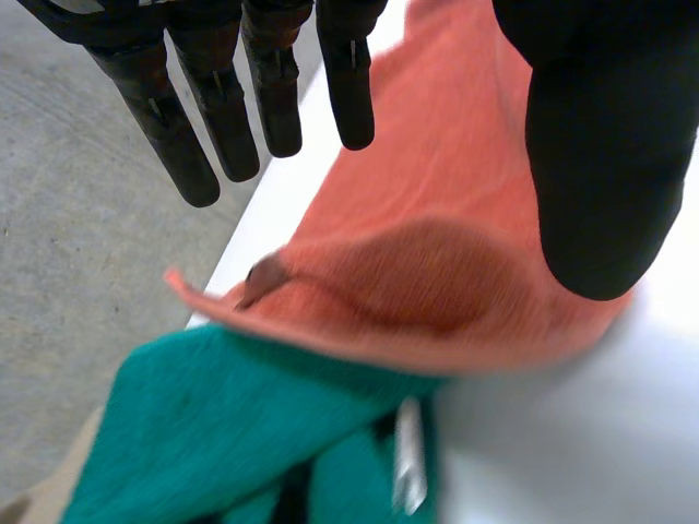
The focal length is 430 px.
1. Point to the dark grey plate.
not visible
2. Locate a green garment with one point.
(250, 437)
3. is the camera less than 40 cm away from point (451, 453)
yes
